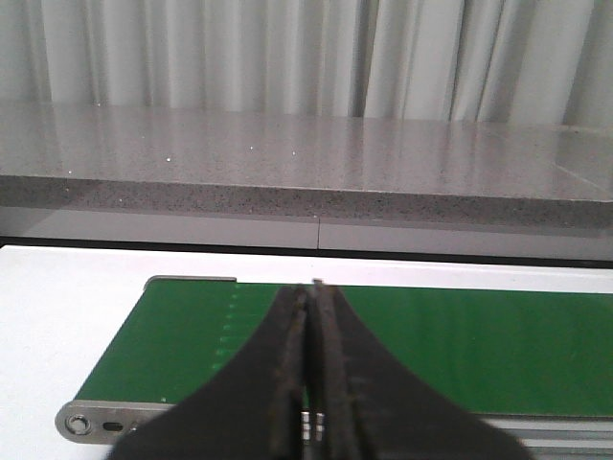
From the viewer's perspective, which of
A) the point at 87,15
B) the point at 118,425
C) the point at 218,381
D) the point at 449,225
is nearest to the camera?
the point at 218,381

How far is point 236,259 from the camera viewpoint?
2.025 feet

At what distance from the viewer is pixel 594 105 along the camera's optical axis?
120.2 cm

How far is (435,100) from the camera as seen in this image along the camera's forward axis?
1165 millimetres

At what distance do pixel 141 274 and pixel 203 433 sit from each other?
1.778ft

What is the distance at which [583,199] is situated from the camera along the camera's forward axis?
0.59 meters

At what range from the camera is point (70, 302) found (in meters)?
0.50

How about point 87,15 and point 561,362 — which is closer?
point 561,362

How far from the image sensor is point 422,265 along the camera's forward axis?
0.62 meters

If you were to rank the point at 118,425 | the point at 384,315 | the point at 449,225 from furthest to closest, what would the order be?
the point at 449,225 > the point at 384,315 > the point at 118,425

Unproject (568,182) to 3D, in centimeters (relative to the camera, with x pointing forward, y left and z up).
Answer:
(65.7, -36.2, 3.6)

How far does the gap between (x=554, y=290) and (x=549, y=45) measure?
808mm

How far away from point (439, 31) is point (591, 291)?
0.75m

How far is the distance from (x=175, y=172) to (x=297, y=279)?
8.71 inches

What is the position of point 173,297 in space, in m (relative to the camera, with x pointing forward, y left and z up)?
(0.392, 0.111, -0.074)

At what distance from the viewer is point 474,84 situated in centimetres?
115.4

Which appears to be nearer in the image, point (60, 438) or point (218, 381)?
point (218, 381)

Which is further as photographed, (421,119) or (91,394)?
(421,119)

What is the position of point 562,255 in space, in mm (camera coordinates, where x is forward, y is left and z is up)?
(631, -340, -62)

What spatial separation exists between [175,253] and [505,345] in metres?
0.43

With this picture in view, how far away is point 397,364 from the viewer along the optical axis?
8.1 cm

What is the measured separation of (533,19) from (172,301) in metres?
1.10

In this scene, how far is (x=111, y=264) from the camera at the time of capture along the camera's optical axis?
0.59 meters
